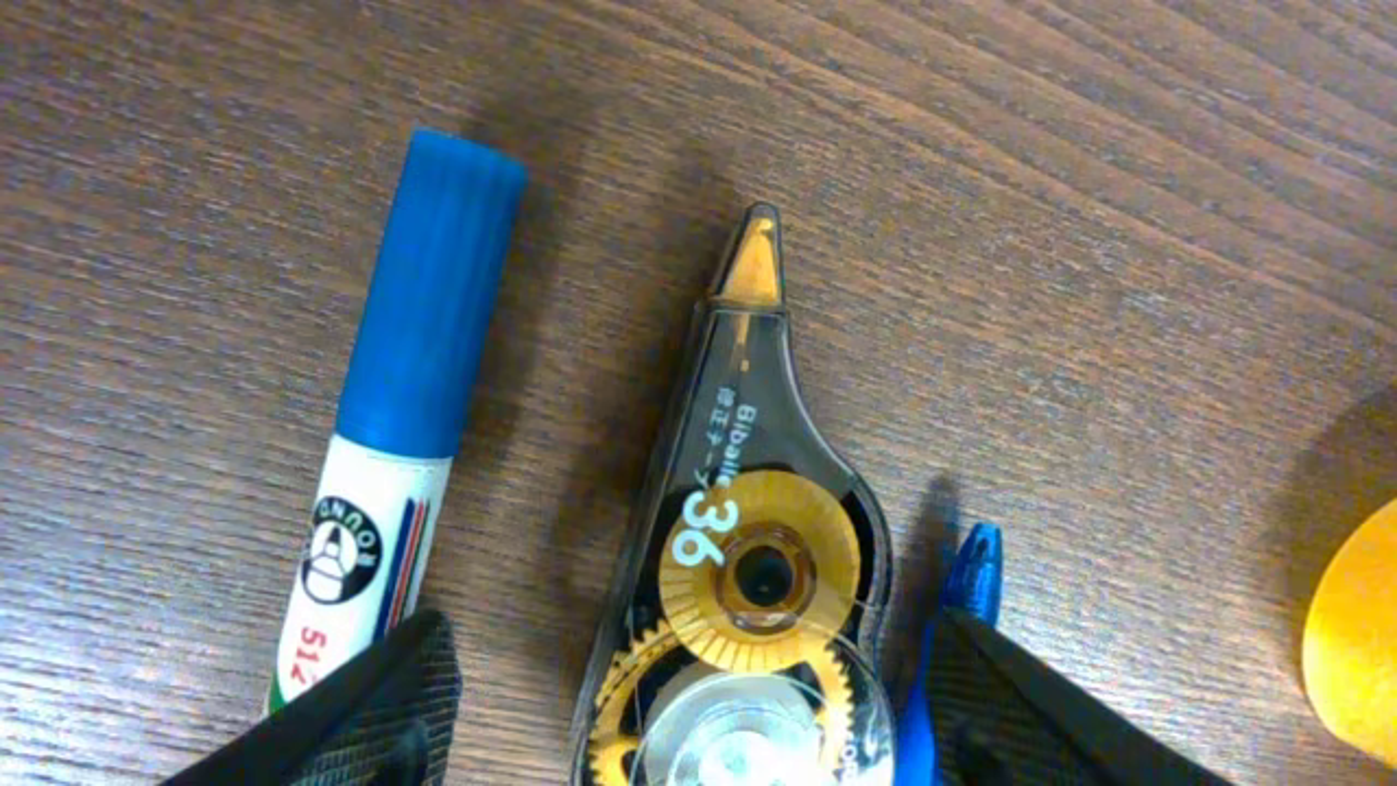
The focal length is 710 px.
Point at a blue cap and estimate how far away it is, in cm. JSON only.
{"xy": [424, 324], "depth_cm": 8.5}
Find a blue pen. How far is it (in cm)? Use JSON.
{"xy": [972, 586], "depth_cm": 10.9}
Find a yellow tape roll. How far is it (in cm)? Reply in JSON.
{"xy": [1350, 625], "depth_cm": 12.4}
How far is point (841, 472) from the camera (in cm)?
9.5
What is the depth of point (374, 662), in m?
0.077
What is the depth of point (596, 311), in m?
0.104
